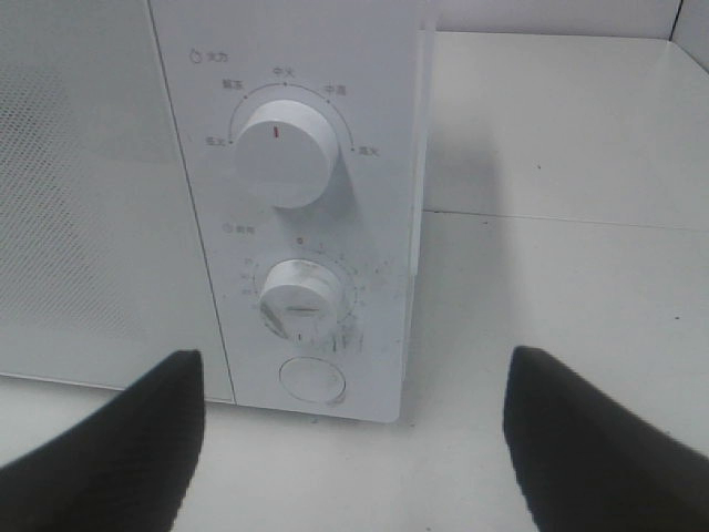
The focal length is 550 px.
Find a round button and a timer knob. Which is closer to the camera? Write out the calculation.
Round button: at (286, 143), depth: about 19.6 cm
Timer knob: at (301, 304), depth: about 24.0 cm
Comparison: 19.6 < 24.0
Closer: round button
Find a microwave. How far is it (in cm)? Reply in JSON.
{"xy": [213, 157], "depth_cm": 22.4}
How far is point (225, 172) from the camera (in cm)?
22.7
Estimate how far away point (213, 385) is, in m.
0.311
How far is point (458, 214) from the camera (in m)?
0.512
